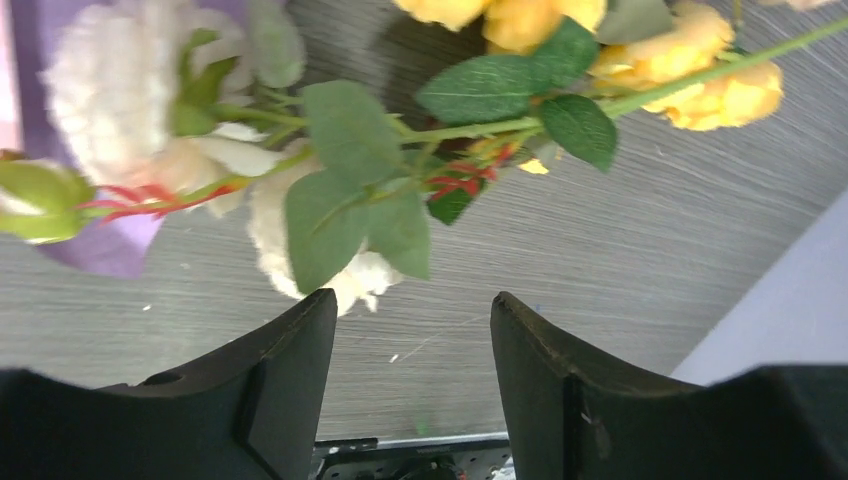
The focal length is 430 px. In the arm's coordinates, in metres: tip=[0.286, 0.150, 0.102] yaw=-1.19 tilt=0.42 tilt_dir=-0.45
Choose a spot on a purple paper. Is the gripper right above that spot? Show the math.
Purple paper: pixel (107, 250)
Spot straight below the gripper: (356, 186)
Error right in the picture ≈ -0.114 m
Error up in the picture ≈ -0.007 m
Picture right, in the arm's axes = (cos(yaw), sin(yaw)) = (cos(-1.19), sin(-1.19)) = (0.372, -0.928)
Picture up, in the arm's axes = (-sin(yaw), cos(yaw)) = (0.928, 0.372)
Move = error right × picture right + error up × picture up = -0.114 × (0.372, -0.928) + (-0.007) × (0.928, 0.372) = (-0.049, 0.103) m
New position = tip + move = (0.286, 0.150) + (-0.049, 0.103) = (0.237, 0.253) m
Distance to move = √((-0.049)² + 0.103²) = 0.114 m
Lined up (within 0.02 m)? 0.114 ≥ 0.02, so no
